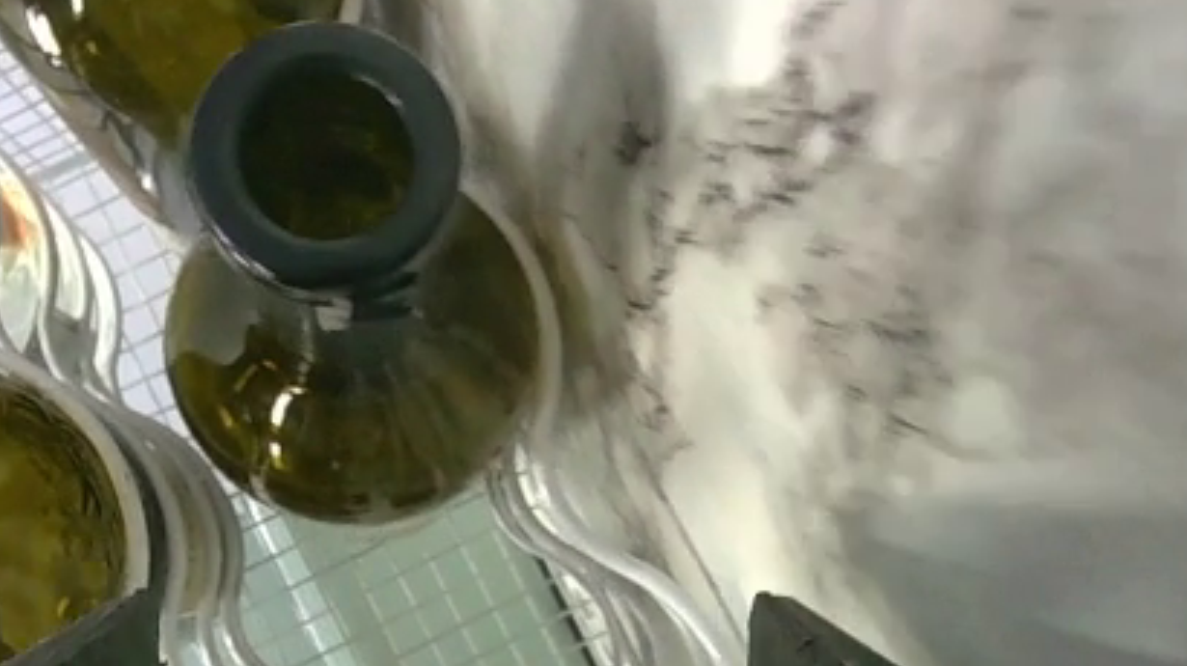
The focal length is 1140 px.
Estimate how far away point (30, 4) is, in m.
0.21
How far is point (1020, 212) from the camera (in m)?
0.08
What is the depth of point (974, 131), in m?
0.08
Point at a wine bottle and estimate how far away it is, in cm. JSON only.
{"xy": [351, 322], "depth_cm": 12.9}
